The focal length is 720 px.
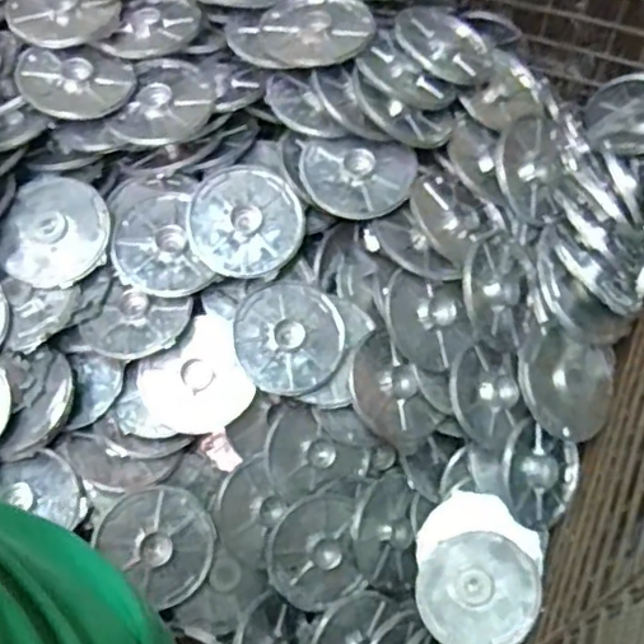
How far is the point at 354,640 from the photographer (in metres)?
0.870

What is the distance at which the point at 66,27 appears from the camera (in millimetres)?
888

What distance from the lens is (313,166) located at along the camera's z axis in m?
0.910

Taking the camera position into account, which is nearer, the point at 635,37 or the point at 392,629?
the point at 392,629

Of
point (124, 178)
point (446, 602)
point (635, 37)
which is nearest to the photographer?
point (446, 602)

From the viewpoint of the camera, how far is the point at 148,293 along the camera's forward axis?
85.1cm

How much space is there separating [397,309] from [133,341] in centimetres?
32.0

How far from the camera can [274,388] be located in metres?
0.848

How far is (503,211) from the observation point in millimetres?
928

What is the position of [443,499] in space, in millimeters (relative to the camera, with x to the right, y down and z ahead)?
(154, 226, 912)

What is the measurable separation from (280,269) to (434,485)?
1.120 ft

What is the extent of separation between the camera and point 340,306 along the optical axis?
2.987 feet

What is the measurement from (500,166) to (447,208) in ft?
0.278

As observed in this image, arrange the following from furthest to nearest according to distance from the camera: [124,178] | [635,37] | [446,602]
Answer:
[635,37], [124,178], [446,602]

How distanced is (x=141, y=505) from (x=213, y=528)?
9.1cm

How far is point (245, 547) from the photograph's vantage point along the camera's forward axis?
0.890 meters

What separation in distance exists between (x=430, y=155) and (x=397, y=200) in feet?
0.301

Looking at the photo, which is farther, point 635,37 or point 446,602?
point 635,37

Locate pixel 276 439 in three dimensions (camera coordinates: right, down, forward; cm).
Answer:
(-5.7, 14.9, 89.8)

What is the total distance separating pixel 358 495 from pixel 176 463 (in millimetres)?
232

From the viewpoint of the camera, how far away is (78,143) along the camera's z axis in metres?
0.882

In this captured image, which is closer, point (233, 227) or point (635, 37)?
point (233, 227)

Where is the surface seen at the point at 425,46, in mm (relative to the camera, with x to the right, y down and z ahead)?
(131, -350, 924)
